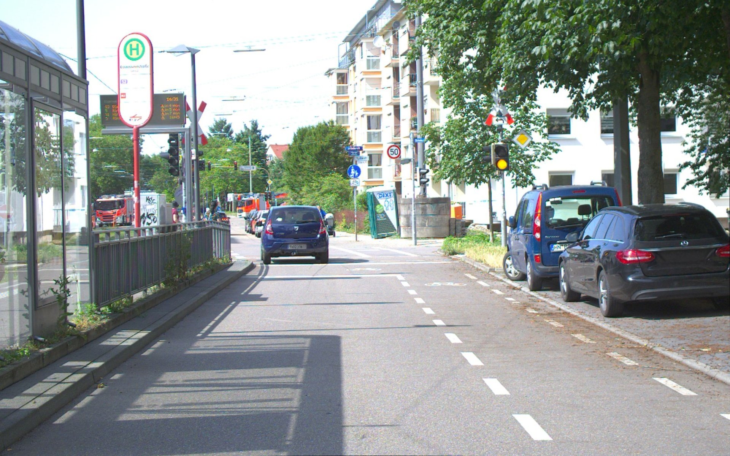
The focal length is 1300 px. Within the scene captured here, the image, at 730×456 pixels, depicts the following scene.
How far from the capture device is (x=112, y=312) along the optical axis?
15.0 m

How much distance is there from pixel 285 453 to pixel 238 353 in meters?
5.38

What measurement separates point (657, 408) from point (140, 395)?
4058mm

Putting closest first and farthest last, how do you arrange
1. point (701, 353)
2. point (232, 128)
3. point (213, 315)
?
point (701, 353) < point (213, 315) < point (232, 128)

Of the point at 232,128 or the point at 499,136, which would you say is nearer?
the point at 232,128

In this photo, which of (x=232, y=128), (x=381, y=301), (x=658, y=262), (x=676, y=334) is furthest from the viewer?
(x=232, y=128)

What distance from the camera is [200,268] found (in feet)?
74.4

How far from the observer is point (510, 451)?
8094 mm

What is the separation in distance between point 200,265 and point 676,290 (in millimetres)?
9796

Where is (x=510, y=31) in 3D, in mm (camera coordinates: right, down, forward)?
(3083, -3965, 27077)

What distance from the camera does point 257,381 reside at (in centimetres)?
1139

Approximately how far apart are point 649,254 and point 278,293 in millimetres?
7762

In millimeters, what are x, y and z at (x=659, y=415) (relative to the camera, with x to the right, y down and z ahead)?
(2188, 1404, 9588)

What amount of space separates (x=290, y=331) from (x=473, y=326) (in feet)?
7.83

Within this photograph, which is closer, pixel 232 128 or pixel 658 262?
pixel 658 262

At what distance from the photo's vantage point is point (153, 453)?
8.09 metres

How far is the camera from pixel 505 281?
25.6m

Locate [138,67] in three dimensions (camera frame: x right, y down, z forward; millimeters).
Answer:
(-3286, -2273, 19101)

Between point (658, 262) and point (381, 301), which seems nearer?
point (658, 262)

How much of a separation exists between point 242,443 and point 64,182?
4724 mm

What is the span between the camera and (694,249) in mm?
16460

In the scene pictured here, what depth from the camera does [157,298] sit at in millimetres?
17670

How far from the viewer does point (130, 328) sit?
1469 centimetres
